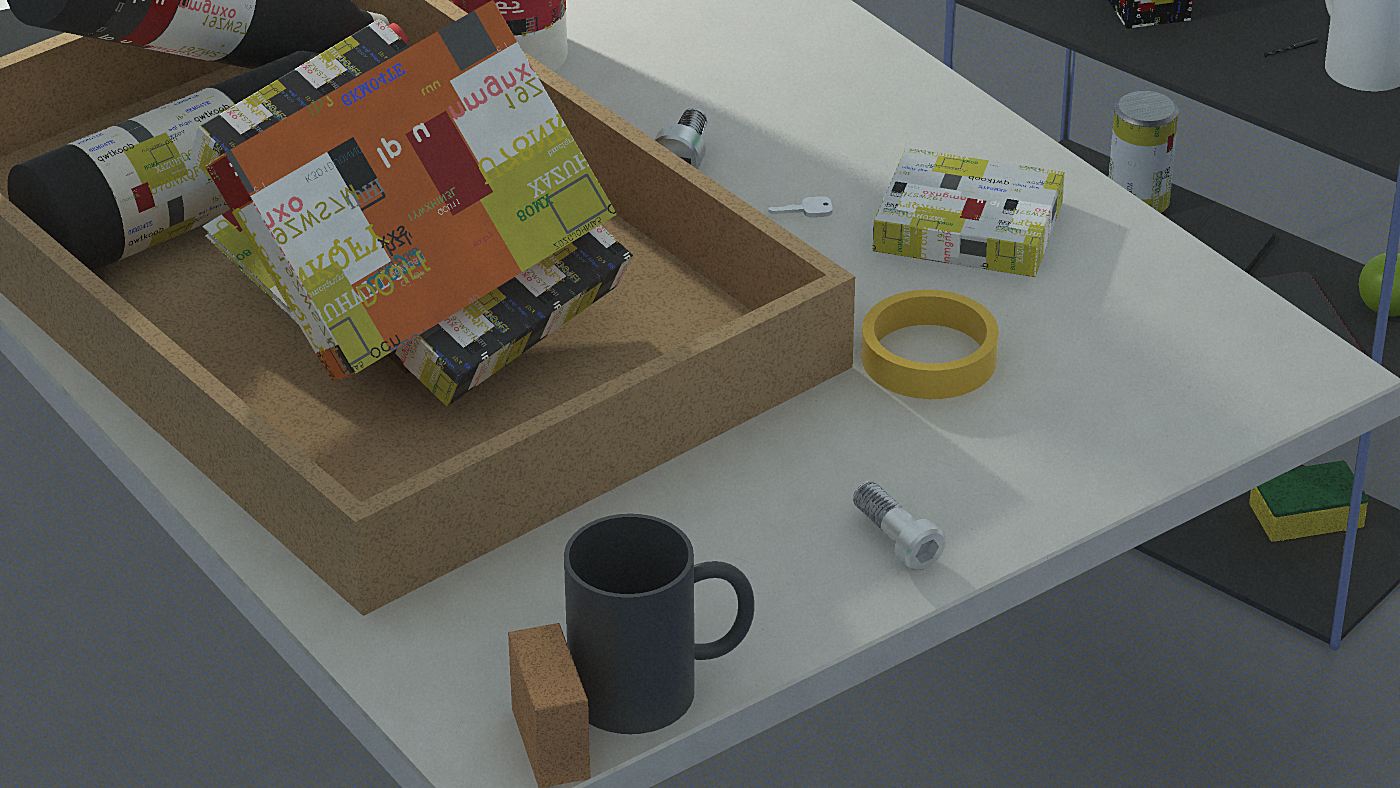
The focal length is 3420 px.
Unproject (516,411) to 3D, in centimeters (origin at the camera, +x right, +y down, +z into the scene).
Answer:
(-12.1, 1.2, 226.0)

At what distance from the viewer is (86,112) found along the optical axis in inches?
99.86

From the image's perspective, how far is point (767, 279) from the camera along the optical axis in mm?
2318

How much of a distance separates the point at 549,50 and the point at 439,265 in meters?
0.41

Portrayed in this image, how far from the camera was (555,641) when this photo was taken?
198.9 centimetres

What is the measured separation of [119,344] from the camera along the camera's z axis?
7.351ft

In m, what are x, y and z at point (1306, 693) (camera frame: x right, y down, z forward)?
(0.610, 0.301, 3.436)

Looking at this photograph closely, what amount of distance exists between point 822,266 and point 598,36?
0.45 metres

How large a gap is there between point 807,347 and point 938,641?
244mm

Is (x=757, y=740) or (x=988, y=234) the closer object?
(x=988, y=234)

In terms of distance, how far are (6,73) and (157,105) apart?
130mm

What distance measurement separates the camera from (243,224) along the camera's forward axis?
7.268 feet

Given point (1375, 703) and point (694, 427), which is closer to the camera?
point (694, 427)

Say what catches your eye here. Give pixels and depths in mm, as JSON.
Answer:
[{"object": "box", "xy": [411, 191], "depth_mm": 2212}, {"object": "bottle", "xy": [205, 25], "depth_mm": 2411}]

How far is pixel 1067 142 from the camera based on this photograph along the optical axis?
370.6 cm

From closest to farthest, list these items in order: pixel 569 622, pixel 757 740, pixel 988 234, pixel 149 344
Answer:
pixel 569 622, pixel 149 344, pixel 988 234, pixel 757 740

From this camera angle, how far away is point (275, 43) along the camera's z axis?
246.2cm

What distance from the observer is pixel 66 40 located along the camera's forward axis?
8.190 ft
